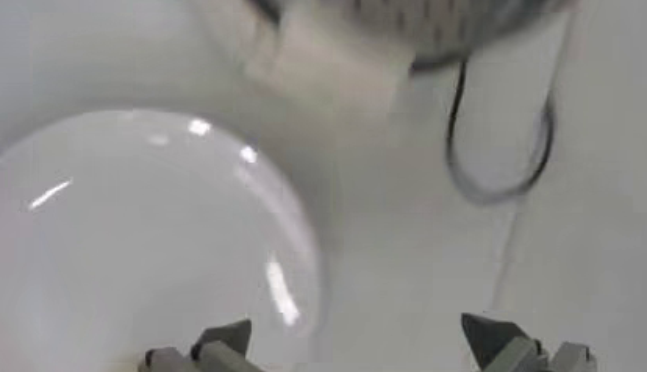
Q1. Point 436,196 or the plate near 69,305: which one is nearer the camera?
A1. plate near 69,305

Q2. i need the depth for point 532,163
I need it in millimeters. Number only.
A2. 586

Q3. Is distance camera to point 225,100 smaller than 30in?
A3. yes

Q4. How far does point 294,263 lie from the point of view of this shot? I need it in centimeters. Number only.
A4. 48.1

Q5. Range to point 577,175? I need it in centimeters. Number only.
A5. 60.5

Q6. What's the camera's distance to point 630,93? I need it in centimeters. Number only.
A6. 63.4

